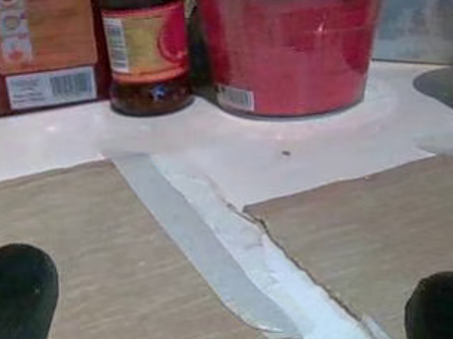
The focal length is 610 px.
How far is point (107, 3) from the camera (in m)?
0.381
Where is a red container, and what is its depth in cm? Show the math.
Location: (288, 40)
Endpoints: (208, 48), (373, 37)
Size in pixels = sqrt((373 - 208)^2 + (48 - 37)^2) = 165 px
Real size: about 10.1 cm
Depth = focal length * real size / size in pixels = 610 * 10.1 / 165 = 37.3 cm
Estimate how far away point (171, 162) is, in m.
0.344
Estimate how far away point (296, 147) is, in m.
0.346
